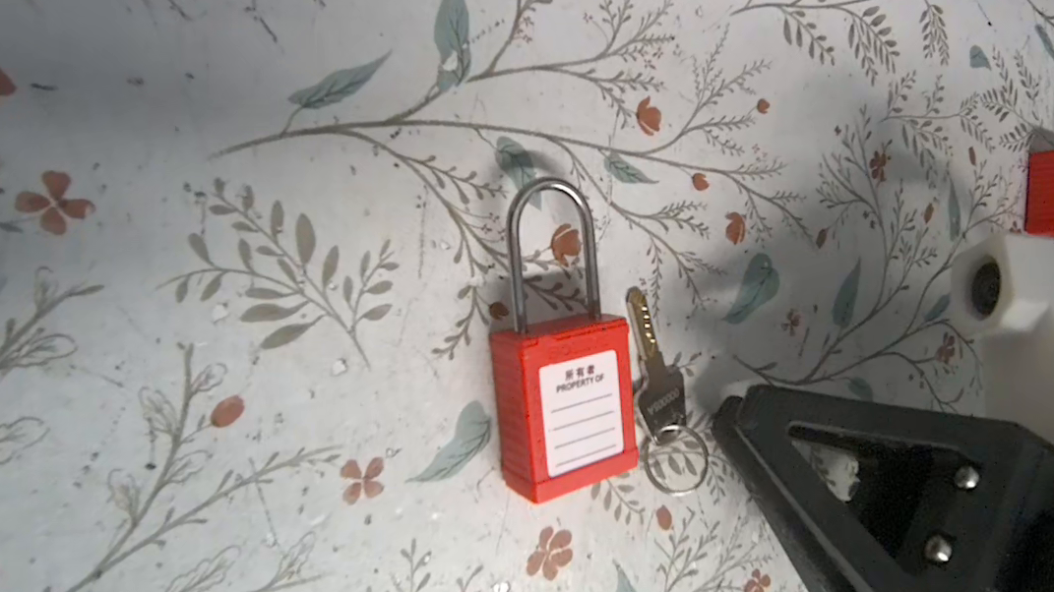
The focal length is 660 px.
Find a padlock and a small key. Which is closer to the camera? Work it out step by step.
Padlock: at (561, 364), depth ~ 19.0 cm
Small key: at (659, 396), depth ~ 23.7 cm
Compare the depths: 19.0 < 23.7
Closer: padlock
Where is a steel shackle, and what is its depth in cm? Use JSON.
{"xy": [541, 184], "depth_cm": 19.4}
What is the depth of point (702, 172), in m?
0.245
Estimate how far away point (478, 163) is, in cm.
19.5
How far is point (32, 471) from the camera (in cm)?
14.1
